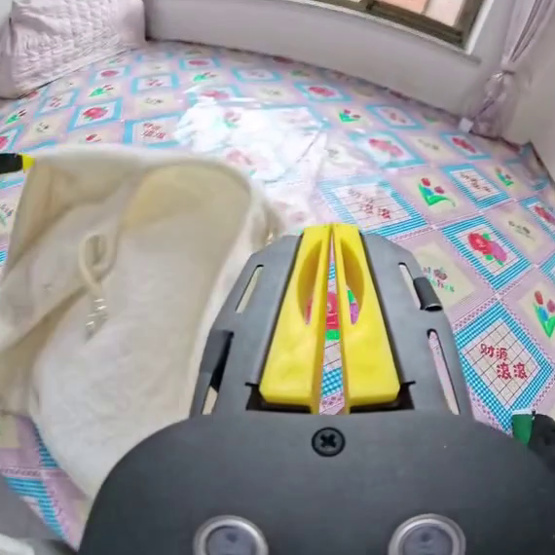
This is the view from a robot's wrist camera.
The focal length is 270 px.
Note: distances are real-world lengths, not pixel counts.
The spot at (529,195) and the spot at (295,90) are 122.4cm apart.
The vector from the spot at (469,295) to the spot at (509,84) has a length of 128.5cm.
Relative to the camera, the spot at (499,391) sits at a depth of 43.2cm.
